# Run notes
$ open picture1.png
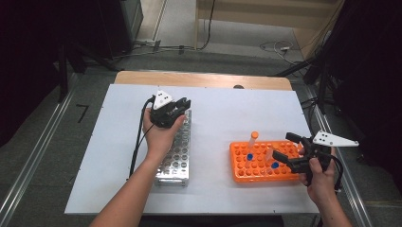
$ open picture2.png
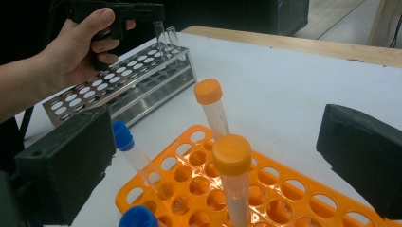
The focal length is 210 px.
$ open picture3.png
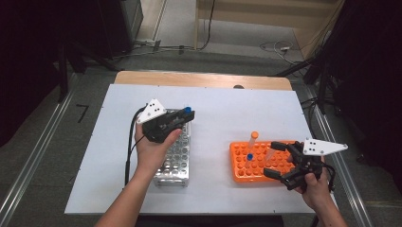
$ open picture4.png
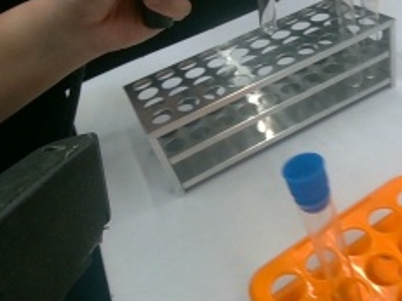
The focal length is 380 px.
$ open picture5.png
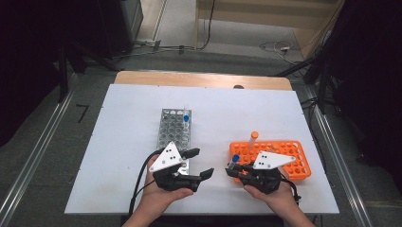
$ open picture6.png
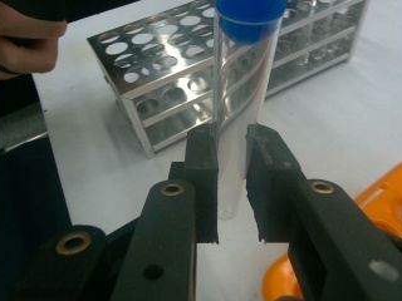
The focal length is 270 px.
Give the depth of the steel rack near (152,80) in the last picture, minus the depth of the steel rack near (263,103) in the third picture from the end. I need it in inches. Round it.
-5 inches.
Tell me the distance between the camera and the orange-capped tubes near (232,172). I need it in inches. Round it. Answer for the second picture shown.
4 inches.
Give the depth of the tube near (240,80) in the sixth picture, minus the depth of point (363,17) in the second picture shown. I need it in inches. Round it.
-74 inches.
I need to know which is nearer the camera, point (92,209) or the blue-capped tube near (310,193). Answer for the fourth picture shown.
Point (92,209).
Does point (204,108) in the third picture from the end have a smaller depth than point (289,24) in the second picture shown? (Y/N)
Y.
